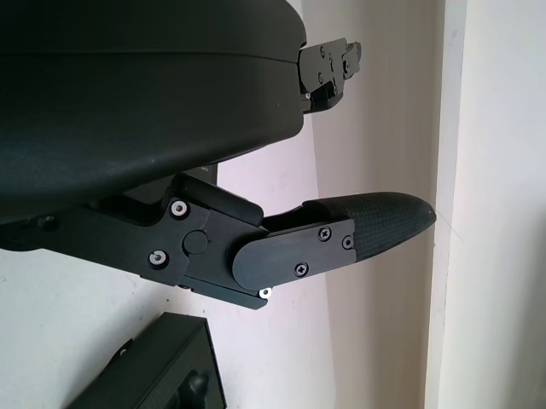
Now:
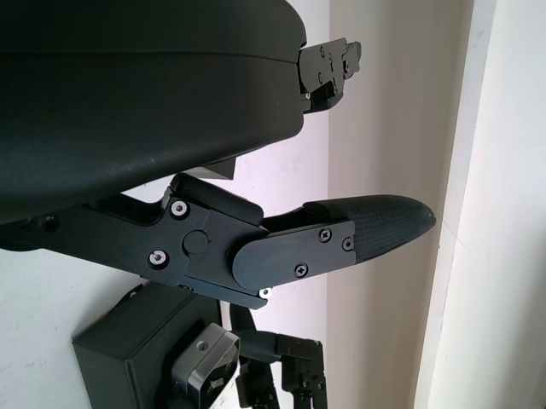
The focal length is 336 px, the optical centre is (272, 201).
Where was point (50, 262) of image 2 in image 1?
[30, 341]
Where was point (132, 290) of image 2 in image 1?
[122, 347]
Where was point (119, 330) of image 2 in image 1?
[110, 395]
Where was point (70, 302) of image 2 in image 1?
[57, 376]
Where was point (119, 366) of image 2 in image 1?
out of view
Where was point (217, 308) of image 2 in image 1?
[210, 351]
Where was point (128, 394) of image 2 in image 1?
out of view
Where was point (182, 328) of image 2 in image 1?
[175, 382]
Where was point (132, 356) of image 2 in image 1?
out of view
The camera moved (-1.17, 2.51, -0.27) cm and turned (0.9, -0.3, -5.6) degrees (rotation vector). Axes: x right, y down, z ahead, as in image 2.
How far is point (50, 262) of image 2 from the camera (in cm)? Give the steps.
Match in image 1: (30, 341)
Lens distortion: small
Without the rotation = (30, 341) rotated by (-0.9, 0.3, 5.6) degrees = (18, 322)
Shift in y = 322 − 262 = 60 px
Pixels from centre = 322 − 201 = 121 px
Depth = (focal length × move down − pixels from centre × move ahead) / shift = (336 × 2.51 − 121 × (-0.27)) / 60 = (843.36 − (-32.67)) / 60 = 876.03 / 60 = 14.6 cm
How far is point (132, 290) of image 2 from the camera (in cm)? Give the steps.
Match in image 1: (122, 347)
Lens distortion: small
Without the rotation = (122, 347) rotated by (-0.9, 0.3, 5.6) degrees = (109, 338)
Shift in y = 338 − 290 = 48 px
Pixels from centre = 338 − 201 = 137 px
Depth = (focal length × move down − pixels from centre × move ahead) / shift = (336 × 2.51 − 137 × (-0.27)) / 48 = (843.36 − (-36.99)) / 48 = 880.35 / 48 = 18.3 cm
